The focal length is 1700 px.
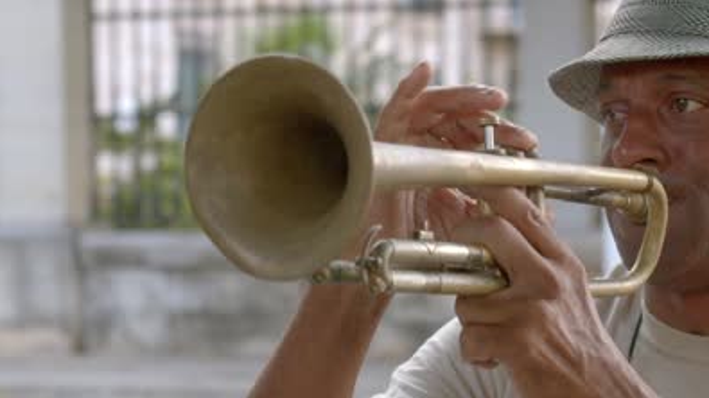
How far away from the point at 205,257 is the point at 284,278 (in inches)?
381

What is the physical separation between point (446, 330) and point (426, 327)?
27.2 ft

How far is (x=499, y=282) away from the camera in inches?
69.4

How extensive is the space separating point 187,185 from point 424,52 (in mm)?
15310

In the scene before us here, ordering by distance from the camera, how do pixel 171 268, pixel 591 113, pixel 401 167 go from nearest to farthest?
pixel 401 167, pixel 591 113, pixel 171 268

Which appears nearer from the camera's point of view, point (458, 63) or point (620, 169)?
point (620, 169)

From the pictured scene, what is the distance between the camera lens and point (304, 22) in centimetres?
1318

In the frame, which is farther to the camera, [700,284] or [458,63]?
[458,63]

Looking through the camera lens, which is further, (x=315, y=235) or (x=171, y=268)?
(x=171, y=268)

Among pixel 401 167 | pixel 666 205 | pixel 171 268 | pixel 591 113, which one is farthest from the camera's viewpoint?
pixel 171 268

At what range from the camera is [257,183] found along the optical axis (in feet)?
5.91

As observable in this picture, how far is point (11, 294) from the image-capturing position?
1171 cm

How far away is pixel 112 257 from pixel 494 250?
32.8 feet

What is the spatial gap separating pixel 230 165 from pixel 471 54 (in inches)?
416

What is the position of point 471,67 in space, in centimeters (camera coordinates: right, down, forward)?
(85, -96, 1241)

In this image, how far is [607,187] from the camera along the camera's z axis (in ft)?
6.55

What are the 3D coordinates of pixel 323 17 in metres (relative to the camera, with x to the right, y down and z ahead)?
(-0.22, -1.32, 12.47)

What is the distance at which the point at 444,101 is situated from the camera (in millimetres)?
2091

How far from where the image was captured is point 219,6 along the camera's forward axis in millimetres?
11560

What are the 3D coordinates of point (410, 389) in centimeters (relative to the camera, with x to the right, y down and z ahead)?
(8, 27, 238)

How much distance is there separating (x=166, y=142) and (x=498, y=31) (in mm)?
4160

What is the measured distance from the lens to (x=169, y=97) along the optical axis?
39.8ft

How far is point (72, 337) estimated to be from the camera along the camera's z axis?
11.7 m
